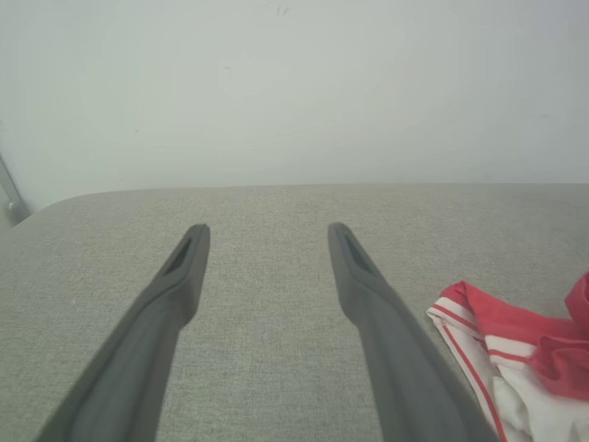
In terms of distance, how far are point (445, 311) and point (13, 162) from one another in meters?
0.93

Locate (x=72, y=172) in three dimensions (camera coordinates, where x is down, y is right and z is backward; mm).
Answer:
(-116, -532, -687)

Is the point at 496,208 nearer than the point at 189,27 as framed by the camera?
Yes

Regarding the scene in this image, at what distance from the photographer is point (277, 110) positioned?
60.3 cm

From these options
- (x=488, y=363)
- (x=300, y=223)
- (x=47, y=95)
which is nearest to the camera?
(x=488, y=363)

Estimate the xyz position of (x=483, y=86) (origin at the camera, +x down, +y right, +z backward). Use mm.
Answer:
(-263, 369, -585)

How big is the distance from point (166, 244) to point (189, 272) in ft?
0.91

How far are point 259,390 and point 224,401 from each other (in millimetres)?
23

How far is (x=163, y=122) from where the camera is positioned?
0.62 m

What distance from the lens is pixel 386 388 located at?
6.3 cm

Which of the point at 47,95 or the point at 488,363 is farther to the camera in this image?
the point at 47,95

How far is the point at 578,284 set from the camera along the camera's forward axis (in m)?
0.19

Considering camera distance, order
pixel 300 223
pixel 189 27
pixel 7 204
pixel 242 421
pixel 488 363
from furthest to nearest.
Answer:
pixel 7 204, pixel 189 27, pixel 300 223, pixel 488 363, pixel 242 421

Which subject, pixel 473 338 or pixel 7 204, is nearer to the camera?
pixel 473 338

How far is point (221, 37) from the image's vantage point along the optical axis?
0.53 m

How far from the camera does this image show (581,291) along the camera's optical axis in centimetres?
18.7

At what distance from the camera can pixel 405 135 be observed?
2.080 feet

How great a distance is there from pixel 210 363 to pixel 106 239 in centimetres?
22.3

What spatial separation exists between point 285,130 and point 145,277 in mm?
437

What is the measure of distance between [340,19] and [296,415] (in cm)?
58.6

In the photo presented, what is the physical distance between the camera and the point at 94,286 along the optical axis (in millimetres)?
279

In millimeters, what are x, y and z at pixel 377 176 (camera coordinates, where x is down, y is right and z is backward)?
(-101, 186, -682)

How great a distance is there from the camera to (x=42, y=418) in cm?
18.2
